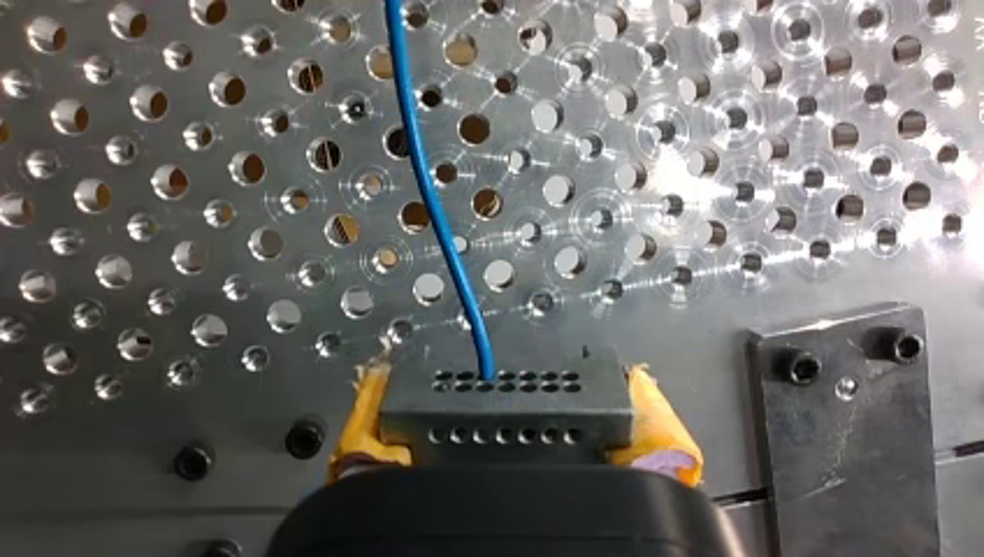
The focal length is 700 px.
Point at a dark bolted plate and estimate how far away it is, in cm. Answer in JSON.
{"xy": [843, 428], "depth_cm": 20.5}
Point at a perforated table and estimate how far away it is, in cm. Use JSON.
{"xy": [175, 233], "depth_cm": 18.5}
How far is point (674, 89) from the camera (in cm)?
18.9
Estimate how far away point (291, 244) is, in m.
0.188
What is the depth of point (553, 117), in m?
0.187
